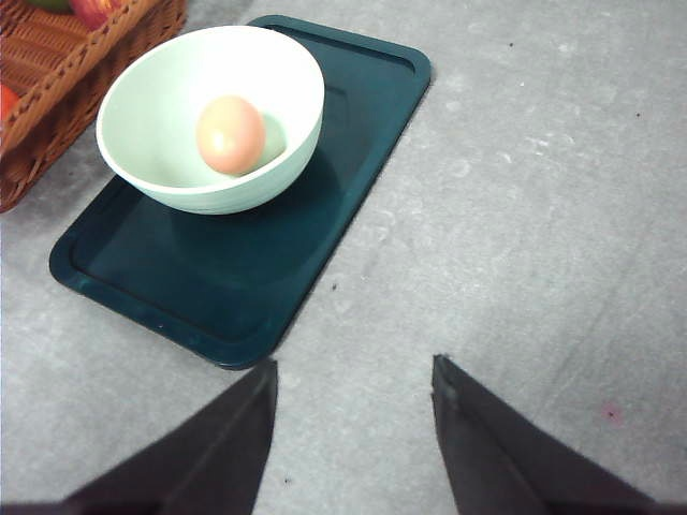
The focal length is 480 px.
[request] Which would use up less space in a suitcase: the egg at x=230, y=129 or the green bowl at x=151, y=107?
[reply] the egg
[request] Which would be easier to squeeze onto a nearly full shelf, the green bowl at x=151, y=107 or the egg at x=230, y=129?
[reply] the egg
[request] If a pan meant to centre the wicker basket at x=37, y=50 went the wrong way, which edge of the view would the wicker basket at x=37, y=50 drift toward, left or right?
[reply] left
